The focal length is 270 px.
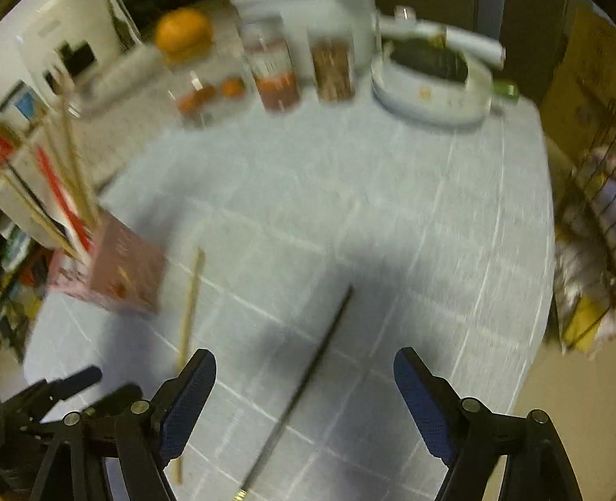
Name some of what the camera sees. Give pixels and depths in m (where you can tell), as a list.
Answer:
- black chopstick (295, 400): 0.186 m
- wooden chopstick (190, 318): 0.231 m
- wire rack (609, 208)

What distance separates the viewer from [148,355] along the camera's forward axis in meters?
0.220

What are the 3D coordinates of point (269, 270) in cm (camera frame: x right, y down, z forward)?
(-3.5, 1.8, 24.1)

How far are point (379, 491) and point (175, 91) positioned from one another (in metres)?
0.534

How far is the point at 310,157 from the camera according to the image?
29.8 centimetres

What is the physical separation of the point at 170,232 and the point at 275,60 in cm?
25.0

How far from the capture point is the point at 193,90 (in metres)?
0.325

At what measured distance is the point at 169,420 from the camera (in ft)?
0.199

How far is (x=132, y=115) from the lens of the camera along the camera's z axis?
1.552ft

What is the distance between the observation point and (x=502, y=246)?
0.216 metres

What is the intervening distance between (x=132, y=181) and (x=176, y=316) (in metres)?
0.257

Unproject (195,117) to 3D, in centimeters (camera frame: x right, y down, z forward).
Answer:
(-18.7, -22.9, 38.5)

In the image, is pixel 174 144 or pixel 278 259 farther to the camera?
pixel 174 144

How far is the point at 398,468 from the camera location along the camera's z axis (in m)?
0.147

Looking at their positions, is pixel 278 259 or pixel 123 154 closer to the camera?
pixel 278 259

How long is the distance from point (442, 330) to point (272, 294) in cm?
14.9

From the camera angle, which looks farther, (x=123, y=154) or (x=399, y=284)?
(x=123, y=154)

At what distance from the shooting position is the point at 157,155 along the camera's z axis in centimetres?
36.3
